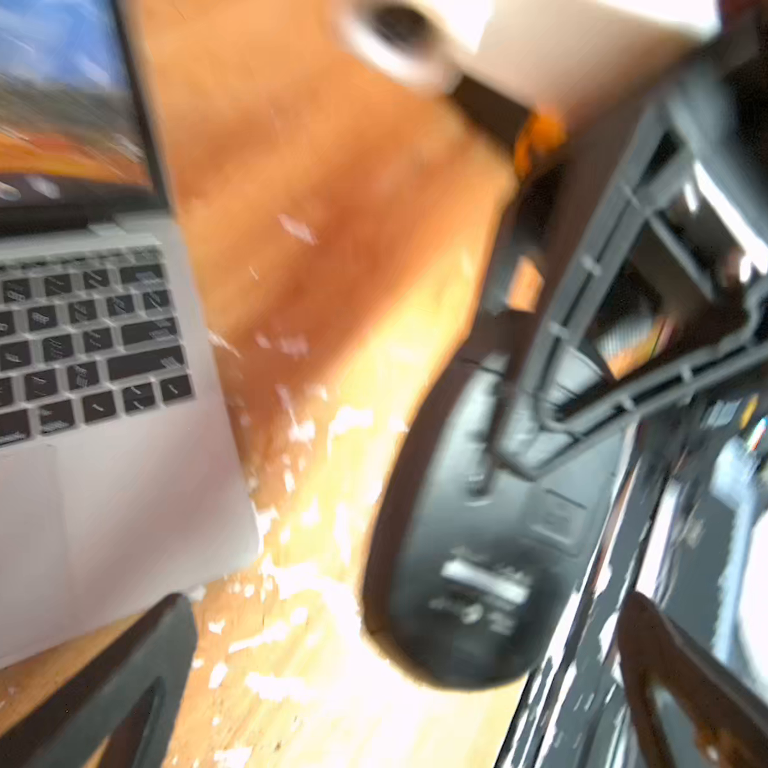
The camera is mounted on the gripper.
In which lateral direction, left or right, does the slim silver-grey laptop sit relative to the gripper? left
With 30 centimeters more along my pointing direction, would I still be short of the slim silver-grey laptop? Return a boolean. false
